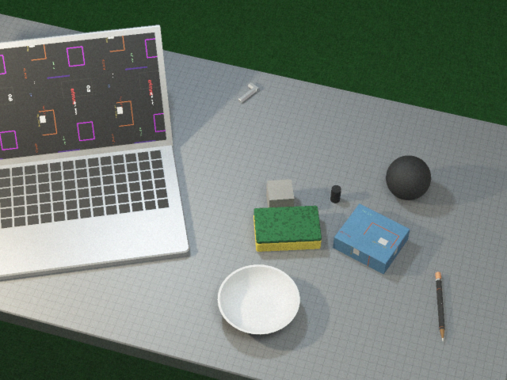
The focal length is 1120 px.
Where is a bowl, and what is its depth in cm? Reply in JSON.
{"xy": [258, 299], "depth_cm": 155.4}
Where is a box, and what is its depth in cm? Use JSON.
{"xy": [371, 238], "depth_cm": 159.2}
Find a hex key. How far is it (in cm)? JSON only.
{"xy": [249, 93], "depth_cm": 179.1}
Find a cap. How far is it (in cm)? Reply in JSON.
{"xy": [335, 194], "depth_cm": 164.8}
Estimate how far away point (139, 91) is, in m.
1.680
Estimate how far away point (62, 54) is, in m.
1.644
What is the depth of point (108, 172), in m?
1.680
